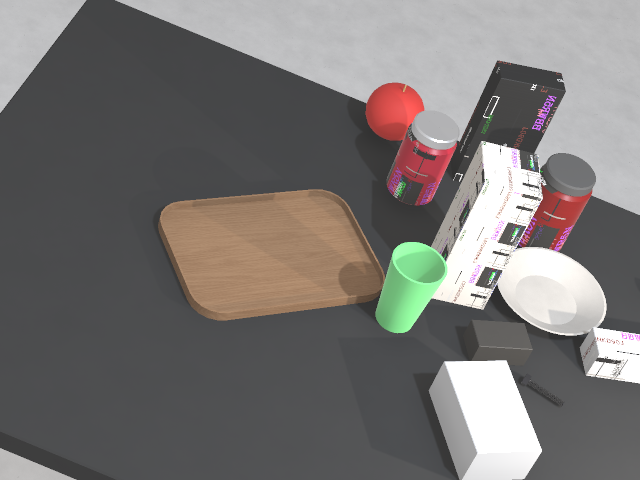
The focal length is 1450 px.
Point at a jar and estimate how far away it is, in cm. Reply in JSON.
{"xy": [423, 157], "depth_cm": 177.8}
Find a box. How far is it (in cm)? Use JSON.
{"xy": [486, 222], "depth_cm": 164.3}
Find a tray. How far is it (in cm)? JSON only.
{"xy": [269, 253], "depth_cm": 170.8}
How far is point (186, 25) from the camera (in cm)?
323.9
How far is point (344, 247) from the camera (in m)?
1.750
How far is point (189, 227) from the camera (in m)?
1.701
